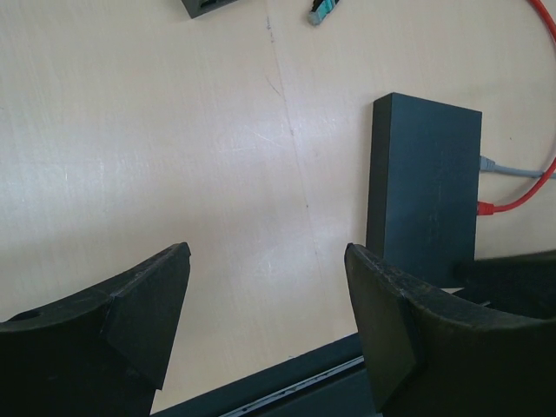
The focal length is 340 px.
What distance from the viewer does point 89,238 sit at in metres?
0.21

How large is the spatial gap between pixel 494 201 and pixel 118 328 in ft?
1.20

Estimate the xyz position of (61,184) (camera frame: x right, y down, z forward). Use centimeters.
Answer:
(-13.6, -1.8, 20.9)

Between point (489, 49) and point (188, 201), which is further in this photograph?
point (489, 49)

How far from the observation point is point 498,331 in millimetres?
47

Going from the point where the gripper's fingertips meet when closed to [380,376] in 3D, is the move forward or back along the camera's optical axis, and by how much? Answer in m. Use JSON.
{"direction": "back", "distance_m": 0.047}

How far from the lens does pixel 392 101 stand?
26.5 cm

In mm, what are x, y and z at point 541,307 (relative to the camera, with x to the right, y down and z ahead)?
(187, 67, 241)

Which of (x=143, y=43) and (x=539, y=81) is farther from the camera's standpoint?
(x=539, y=81)

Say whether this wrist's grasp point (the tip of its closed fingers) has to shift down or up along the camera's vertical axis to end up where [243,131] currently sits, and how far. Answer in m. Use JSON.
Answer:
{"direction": "up", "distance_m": 0.076}

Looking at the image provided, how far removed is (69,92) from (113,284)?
16.8 cm

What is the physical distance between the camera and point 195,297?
0.24 m

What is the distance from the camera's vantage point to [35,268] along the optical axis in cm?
20.5

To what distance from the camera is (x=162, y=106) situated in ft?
0.75

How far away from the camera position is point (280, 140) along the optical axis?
259 mm

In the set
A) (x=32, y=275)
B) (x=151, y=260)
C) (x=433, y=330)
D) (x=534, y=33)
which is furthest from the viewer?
(x=534, y=33)

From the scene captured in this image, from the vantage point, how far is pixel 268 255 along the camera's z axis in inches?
10.16

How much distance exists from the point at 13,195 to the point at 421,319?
0.23 meters

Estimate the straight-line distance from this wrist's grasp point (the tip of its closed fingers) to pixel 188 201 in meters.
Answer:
0.11

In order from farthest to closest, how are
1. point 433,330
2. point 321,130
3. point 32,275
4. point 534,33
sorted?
point 534,33, point 321,130, point 32,275, point 433,330

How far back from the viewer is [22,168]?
202mm

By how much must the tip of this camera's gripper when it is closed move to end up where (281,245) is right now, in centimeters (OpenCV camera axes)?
(0.6, 0.8, 11.2)

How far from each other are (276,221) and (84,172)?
5.26 inches

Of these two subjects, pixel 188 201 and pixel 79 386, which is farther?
pixel 188 201

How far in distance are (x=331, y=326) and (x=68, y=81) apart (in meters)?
0.26

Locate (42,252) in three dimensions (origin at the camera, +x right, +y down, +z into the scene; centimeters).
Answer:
(-14.6, 2.4, 20.6)
